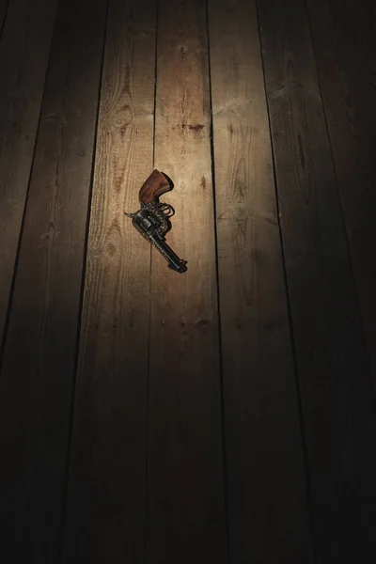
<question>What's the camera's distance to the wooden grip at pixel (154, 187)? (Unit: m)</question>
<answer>approx. 1.81 meters</answer>
